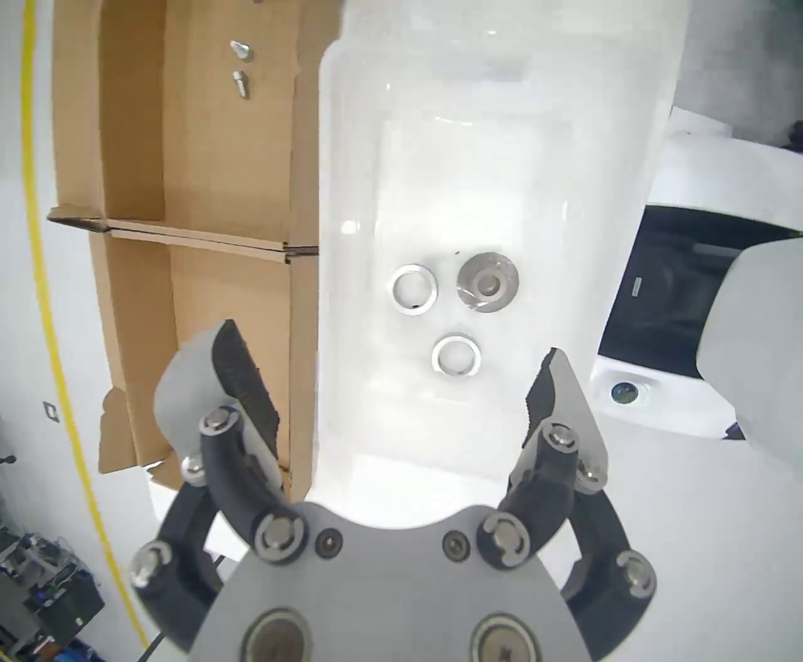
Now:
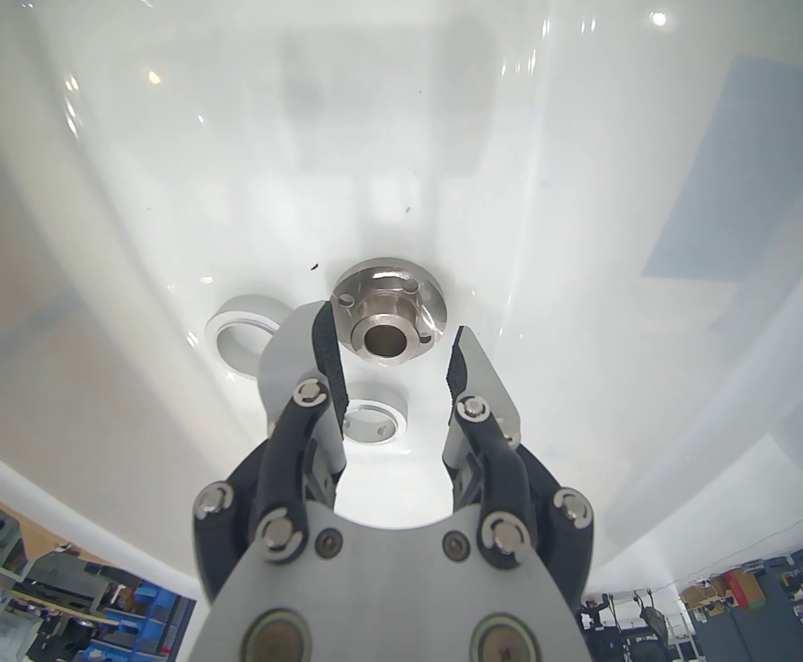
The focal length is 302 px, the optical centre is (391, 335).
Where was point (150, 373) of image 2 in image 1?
[327, 308]
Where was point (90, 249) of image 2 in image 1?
[346, 227]
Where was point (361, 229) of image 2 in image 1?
[484, 237]
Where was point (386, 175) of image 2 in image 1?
[501, 216]
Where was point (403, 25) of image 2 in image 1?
[519, 165]
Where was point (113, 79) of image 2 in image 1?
[403, 162]
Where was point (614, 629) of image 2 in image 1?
out of view
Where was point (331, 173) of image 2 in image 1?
[478, 212]
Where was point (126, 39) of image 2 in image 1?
[415, 150]
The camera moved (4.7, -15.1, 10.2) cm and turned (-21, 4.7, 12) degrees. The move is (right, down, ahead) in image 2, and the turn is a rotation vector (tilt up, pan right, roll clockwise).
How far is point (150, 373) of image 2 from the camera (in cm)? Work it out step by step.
In image 1: (327, 308)
Lens distortion: too large to triangulate
Depth by eye: about 19.2 cm
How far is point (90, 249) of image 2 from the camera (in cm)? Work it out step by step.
In image 1: (346, 227)
Lens distortion: too large to triangulate
Depth by eye: about 13.8 cm
